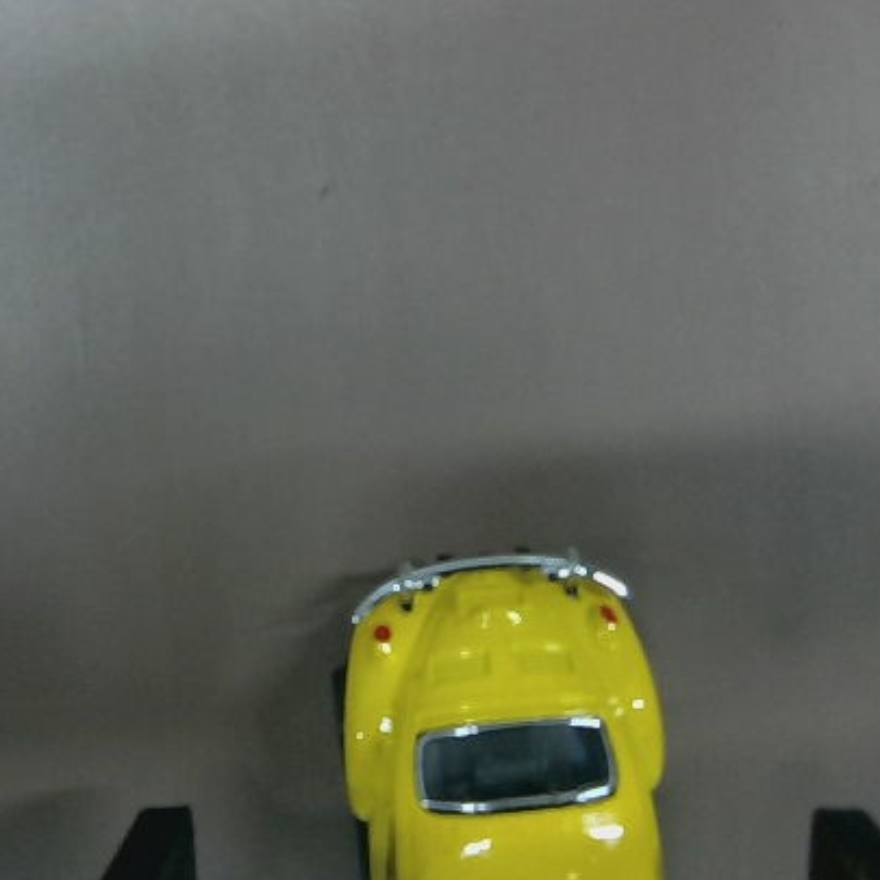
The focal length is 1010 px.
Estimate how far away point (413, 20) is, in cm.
15.2
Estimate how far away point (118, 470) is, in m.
0.160
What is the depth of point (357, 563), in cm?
16.3
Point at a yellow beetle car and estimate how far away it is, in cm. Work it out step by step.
Position in the image: (503, 728)
Edge pixels: (346, 775), (661, 771)
Span in the image = sqrt((661 - 346)**2 + (775 - 771)**2) = 315 px
True span ~ 4.4 cm
Distance = focal length * true span / span in the image = 1010 * 4.4 / 315 = 14.1 cm
